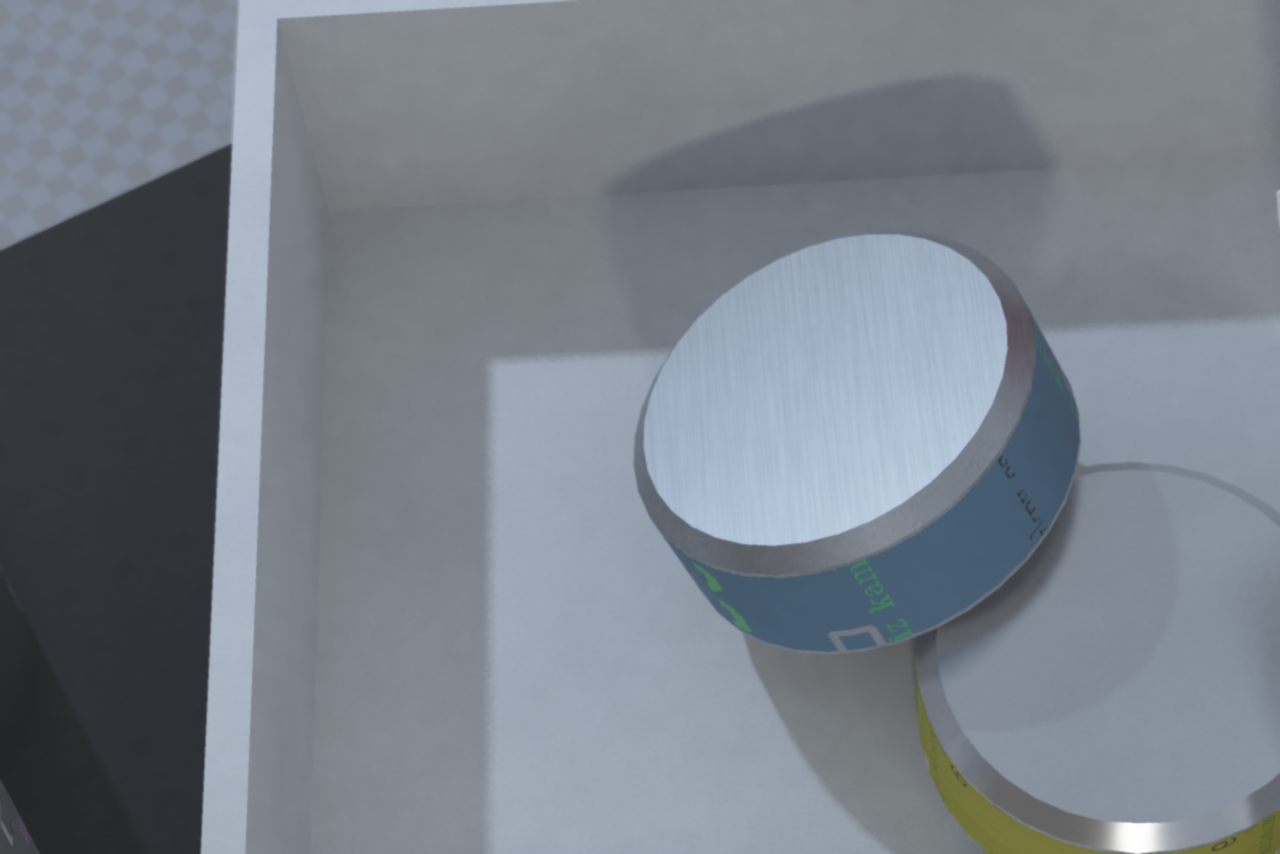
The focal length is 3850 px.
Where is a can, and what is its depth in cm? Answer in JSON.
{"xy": [858, 442], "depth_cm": 74.0}
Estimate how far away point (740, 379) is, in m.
0.764
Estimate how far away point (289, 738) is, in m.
0.757
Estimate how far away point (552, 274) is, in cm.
84.1
